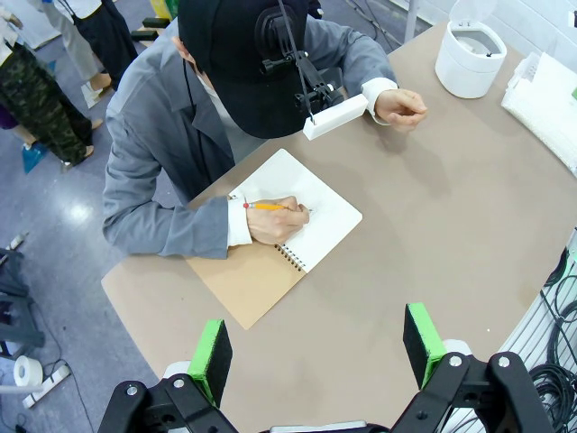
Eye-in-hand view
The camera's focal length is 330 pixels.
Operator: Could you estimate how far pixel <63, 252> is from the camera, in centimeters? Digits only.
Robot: 157.3
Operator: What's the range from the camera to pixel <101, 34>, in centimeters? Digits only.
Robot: 128.1
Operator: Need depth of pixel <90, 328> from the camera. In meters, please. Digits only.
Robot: 1.410
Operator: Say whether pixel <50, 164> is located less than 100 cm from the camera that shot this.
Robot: nope
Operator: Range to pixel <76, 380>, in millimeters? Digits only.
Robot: 1314
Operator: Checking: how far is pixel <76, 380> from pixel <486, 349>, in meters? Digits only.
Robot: 1.801
